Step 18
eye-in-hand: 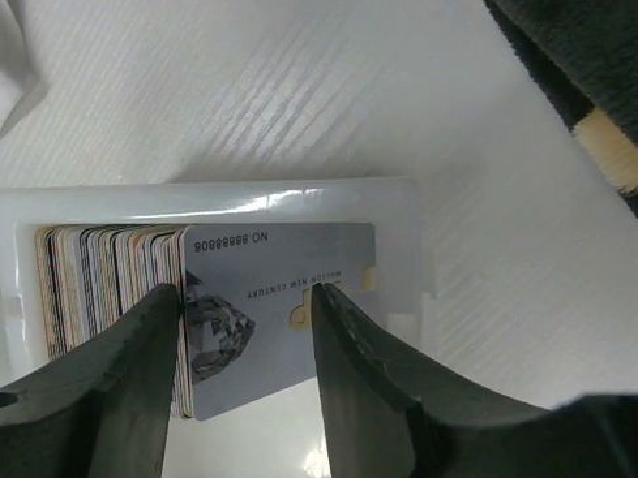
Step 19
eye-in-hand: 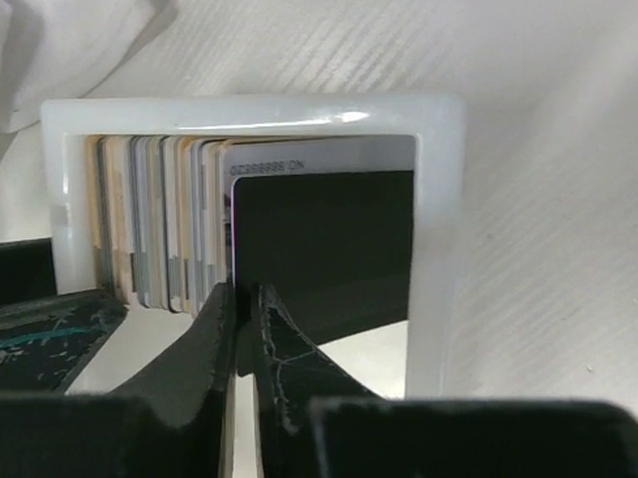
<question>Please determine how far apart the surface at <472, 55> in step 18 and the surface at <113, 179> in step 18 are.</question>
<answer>146 mm</answer>
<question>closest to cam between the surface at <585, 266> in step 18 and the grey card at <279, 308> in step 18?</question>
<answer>the grey card at <279, 308> in step 18</answer>
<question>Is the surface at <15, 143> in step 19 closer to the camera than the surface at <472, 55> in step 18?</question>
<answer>no</answer>
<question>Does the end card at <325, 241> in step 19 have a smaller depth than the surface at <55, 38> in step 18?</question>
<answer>yes</answer>
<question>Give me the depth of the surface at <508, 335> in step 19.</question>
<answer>217 mm</answer>
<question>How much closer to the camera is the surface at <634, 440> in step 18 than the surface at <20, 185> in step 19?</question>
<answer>227 mm</answer>
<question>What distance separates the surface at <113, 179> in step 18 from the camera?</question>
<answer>227 mm</answer>
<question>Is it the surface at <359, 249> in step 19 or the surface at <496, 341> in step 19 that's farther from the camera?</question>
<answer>the surface at <496, 341> in step 19</answer>
